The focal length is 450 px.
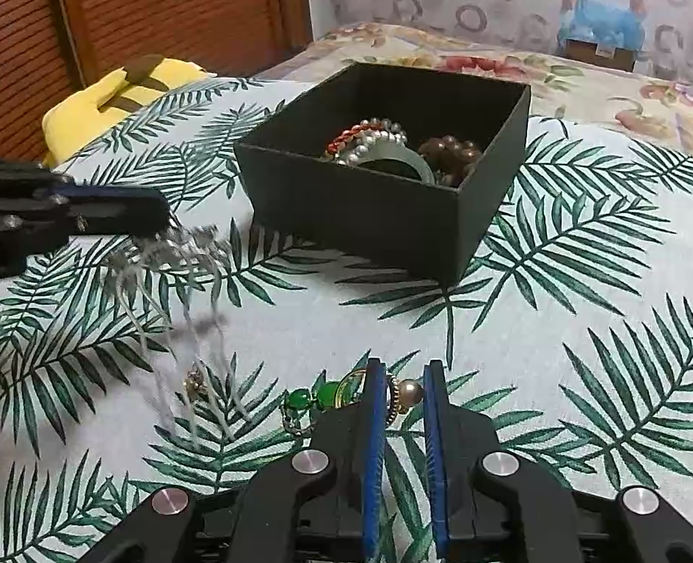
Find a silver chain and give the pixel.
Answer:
(151, 256)

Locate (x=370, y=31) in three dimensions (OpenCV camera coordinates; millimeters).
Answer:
(59, -814, 1324)

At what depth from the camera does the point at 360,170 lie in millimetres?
191

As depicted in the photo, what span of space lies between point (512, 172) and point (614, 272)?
3.44 inches

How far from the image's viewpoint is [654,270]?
0.648ft

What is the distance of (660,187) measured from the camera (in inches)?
9.55

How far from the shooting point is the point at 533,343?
18.4cm

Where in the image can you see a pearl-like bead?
(410,393)

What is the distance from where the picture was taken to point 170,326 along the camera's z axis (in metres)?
0.22

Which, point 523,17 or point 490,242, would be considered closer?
point 490,242

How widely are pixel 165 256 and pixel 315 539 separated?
15.3 cm

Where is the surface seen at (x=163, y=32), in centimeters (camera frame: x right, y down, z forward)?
(-48.5, -61.5, 95.7)

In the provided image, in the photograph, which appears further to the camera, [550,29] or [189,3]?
[550,29]

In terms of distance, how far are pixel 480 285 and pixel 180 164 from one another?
0.26 metres

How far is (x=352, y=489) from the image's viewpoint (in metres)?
0.08

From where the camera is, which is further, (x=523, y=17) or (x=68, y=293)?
(x=523, y=17)

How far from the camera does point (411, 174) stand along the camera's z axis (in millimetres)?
261

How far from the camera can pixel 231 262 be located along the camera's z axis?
0.25 metres

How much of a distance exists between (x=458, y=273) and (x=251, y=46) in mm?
1314
